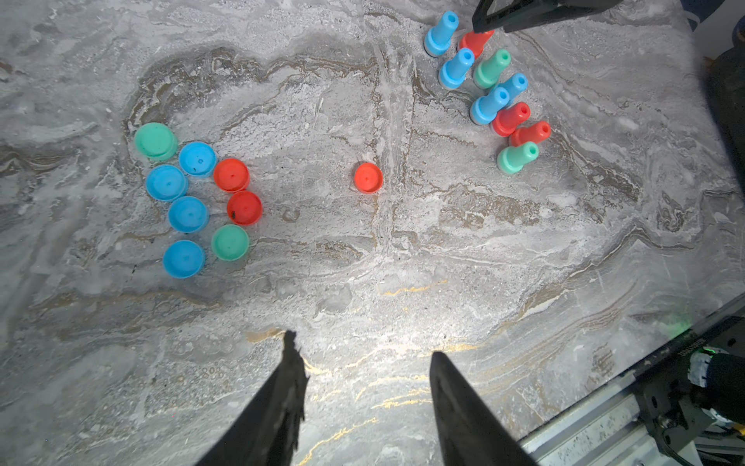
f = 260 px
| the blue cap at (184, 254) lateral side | left |
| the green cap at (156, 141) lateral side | left |
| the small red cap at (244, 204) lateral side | left |
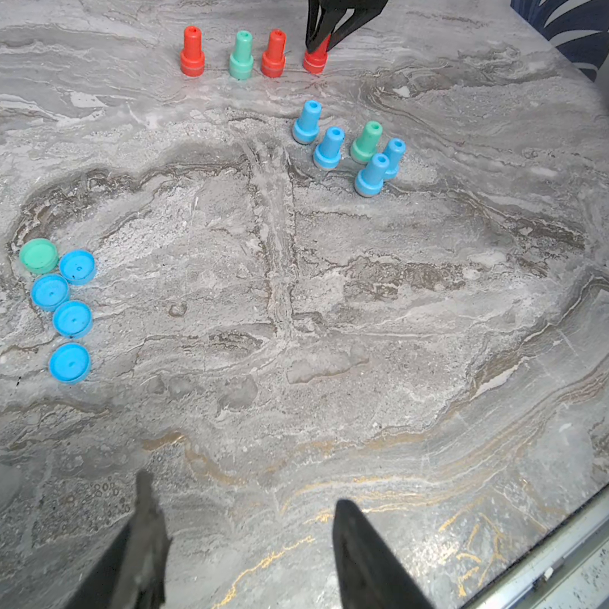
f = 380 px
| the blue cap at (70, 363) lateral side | left |
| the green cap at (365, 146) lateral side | right |
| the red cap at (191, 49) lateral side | left |
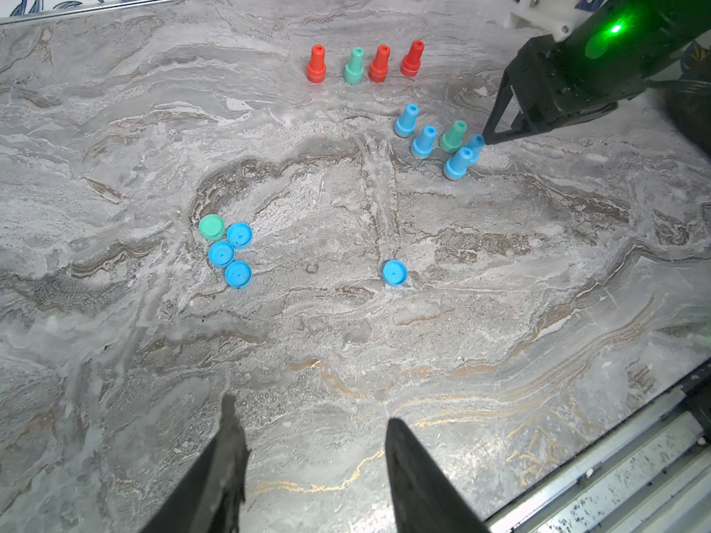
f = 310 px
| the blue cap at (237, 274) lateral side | left |
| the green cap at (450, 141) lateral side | right |
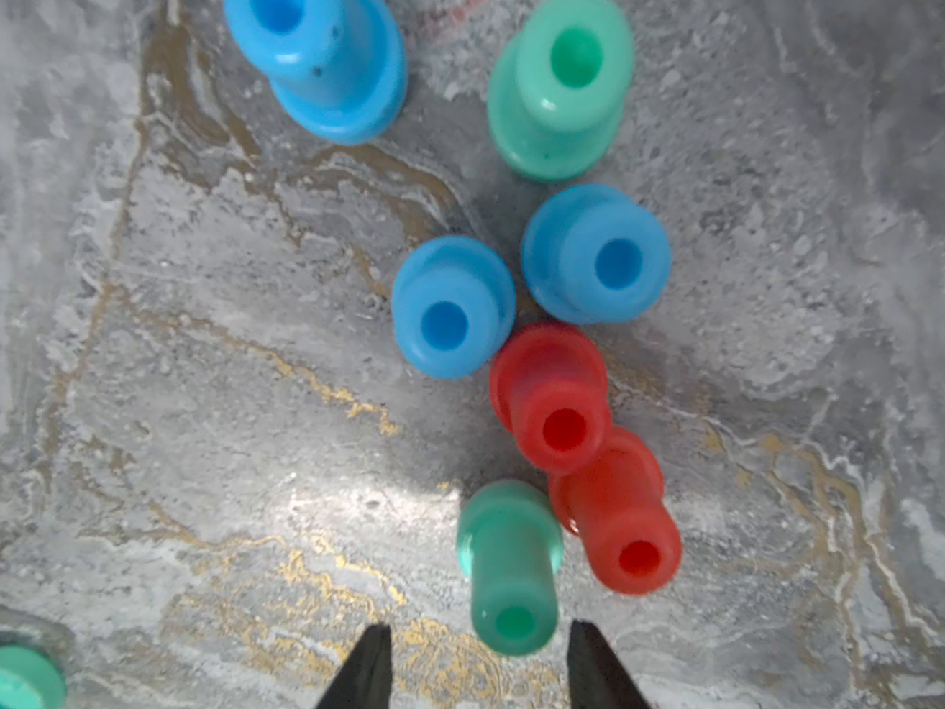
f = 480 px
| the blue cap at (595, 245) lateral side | right |
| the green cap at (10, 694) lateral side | left |
